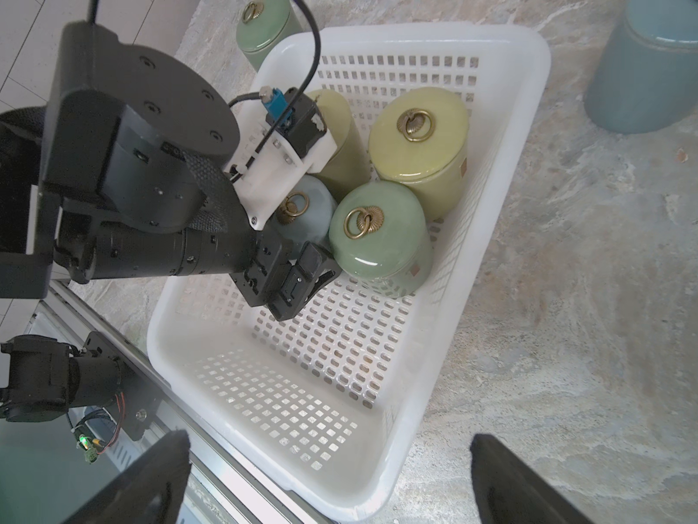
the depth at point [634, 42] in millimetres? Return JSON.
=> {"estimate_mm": 228}
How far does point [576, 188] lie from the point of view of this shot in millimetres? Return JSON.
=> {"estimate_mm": 289}
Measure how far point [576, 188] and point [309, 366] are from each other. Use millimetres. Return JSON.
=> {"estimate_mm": 312}
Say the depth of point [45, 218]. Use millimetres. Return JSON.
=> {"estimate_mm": 133}
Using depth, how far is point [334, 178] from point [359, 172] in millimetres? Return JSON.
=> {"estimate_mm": 36}
